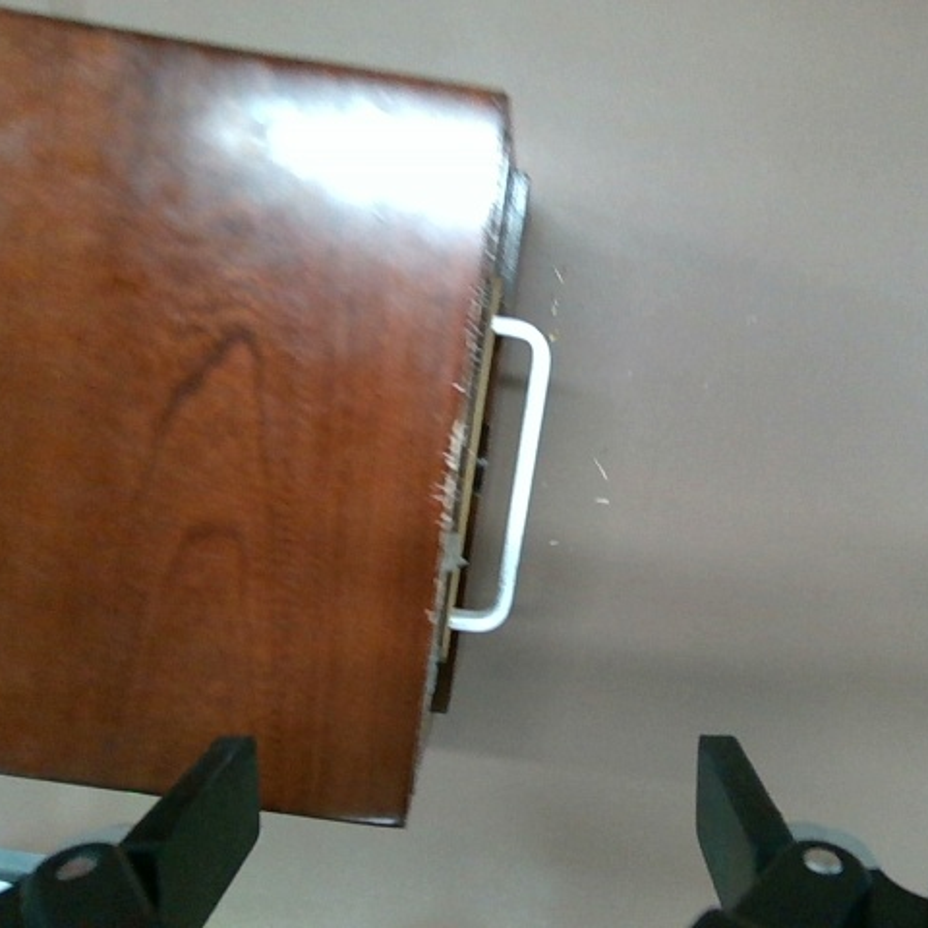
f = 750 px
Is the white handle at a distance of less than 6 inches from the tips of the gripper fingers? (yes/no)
no
